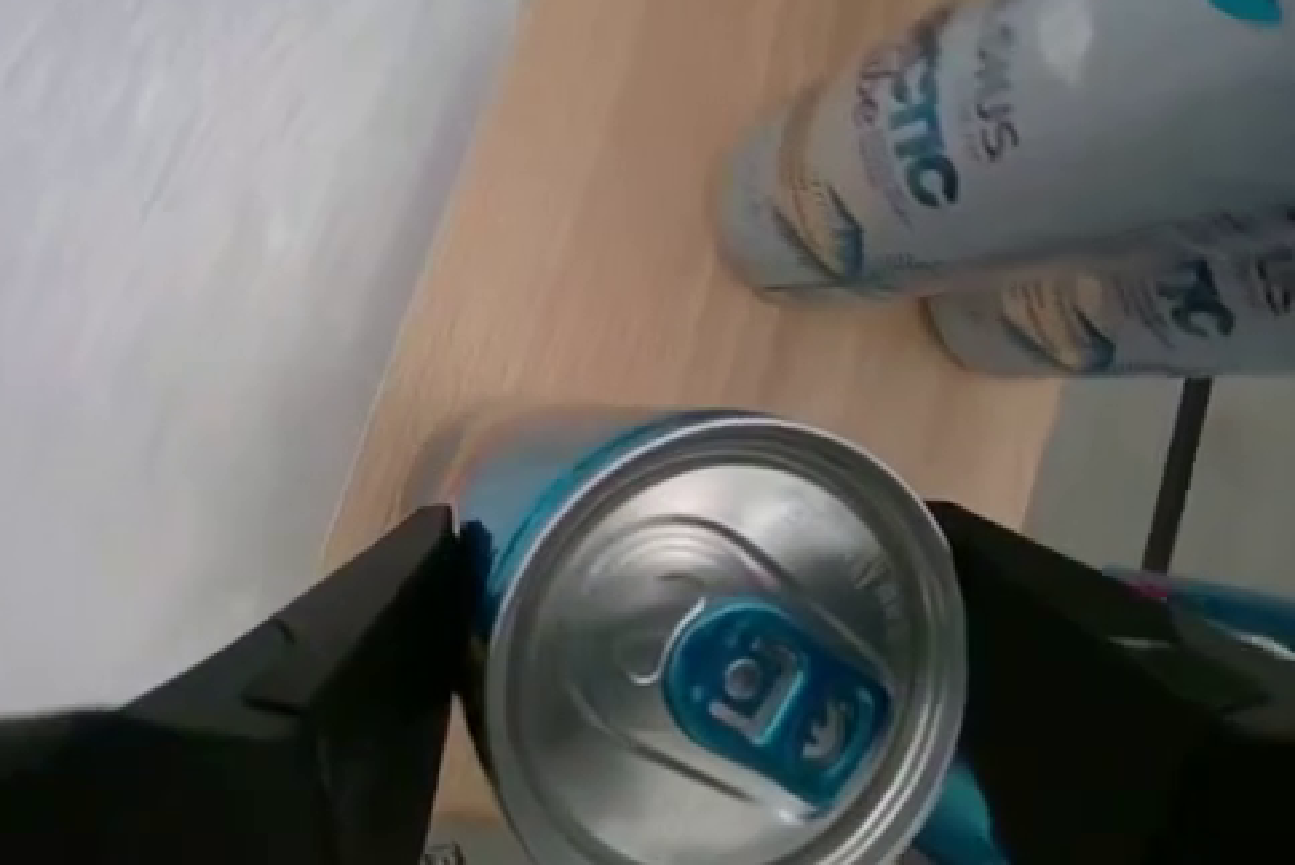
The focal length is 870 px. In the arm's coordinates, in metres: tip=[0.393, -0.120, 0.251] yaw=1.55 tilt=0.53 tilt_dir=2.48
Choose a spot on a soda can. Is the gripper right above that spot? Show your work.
Soda can: pixel (713, 700)
Spot straight below the gripper: (686, 559)
Error right in the picture ≈ -0.007 m (measured parallel to the ground, though from here the point appears right of the landing spot)
Error up in the picture ≈ -0.012 m
Picture right, in the arm's axes = (cos(yaw), sin(yaw)) = (cos(1.55), sin(1.55)) = (0.021, 1.000)
Picture up, in the arm's axes = (-sin(yaw), cos(yaw)) = (-1.000, 0.021)
Move = error right × picture right + error up × picture up = -0.007 × (0.021, 1.000) + (-0.012) × (-1.000, 0.021) = (0.012, -0.007) m
Target = tip + move = (0.393, -0.120) + (0.012, -0.007) = (0.405, -0.127) m
Distance to move = √(0.012² + (-0.007)²) = 0.014 m
Lined up (within 0.02 m)? 0.014 < 0.02, so yes
